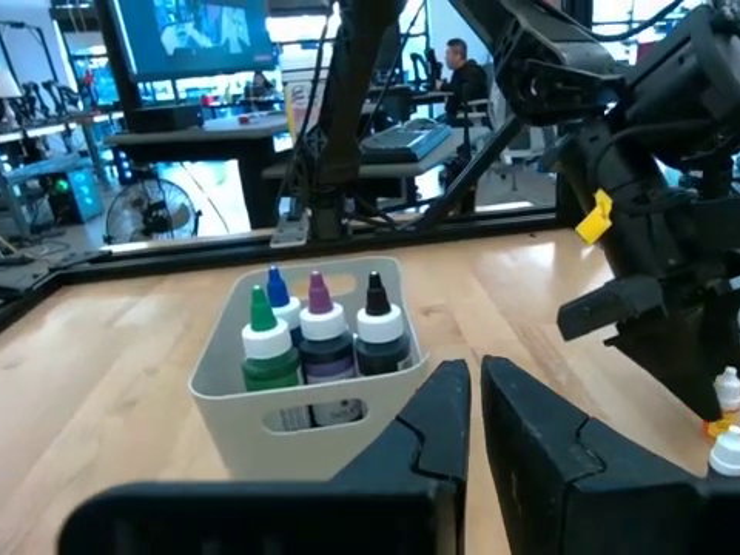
The gap between the jaw tips and the tray seen at (313, 404) is about 18.2 cm.
